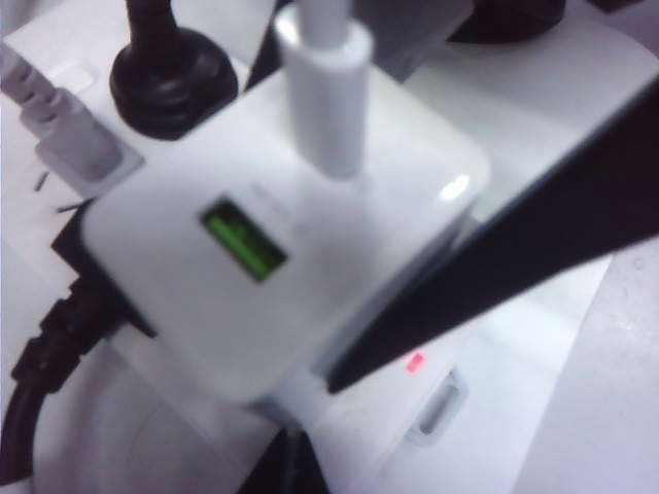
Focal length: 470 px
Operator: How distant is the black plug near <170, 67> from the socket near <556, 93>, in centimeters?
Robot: about 16.3 centimeters
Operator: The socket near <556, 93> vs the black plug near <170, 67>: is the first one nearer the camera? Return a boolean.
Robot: false
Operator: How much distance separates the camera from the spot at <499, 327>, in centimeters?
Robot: about 15.5 centimeters
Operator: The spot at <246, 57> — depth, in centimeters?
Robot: about 20.6 centimeters
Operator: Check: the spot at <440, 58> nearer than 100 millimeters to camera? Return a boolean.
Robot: false
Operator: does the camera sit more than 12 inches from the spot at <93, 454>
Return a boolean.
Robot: false
